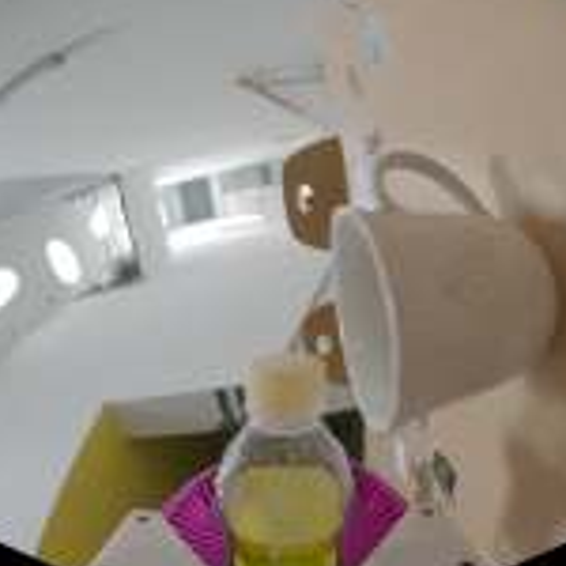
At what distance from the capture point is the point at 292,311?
4591 millimetres

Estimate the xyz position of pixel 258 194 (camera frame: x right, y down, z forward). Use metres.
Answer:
(-0.669, -2.481, 8.944)

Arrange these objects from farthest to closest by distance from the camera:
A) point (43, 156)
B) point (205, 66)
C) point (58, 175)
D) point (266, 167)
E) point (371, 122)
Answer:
point (266, 167) > point (58, 175) > point (43, 156) > point (205, 66) > point (371, 122)

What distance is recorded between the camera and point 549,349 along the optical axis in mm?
128

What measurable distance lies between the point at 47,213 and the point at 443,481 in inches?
373.60

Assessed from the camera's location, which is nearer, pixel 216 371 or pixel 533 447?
pixel 533 447

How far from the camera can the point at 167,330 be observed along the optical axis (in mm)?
4676

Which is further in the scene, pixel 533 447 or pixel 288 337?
pixel 288 337

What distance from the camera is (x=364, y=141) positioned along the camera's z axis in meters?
0.408

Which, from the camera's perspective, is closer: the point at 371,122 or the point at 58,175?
the point at 371,122

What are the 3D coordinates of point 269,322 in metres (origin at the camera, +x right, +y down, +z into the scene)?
(-0.177, 0.523, 4.401)

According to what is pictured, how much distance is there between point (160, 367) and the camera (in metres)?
3.833

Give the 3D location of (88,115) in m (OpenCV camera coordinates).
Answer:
(-2.309, -2.158, 3.084)

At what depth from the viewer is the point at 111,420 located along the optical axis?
11.003 feet

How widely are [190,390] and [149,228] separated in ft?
18.625

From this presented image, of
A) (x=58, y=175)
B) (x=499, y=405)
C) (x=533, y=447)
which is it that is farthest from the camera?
(x=58, y=175)

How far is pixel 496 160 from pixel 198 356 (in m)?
4.089

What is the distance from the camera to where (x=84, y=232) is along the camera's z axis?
25.771 ft

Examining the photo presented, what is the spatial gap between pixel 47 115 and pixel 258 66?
2446mm

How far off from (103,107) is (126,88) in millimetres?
473

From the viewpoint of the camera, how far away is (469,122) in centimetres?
17.3

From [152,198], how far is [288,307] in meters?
5.204

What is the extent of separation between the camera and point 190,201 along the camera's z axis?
897.1 centimetres
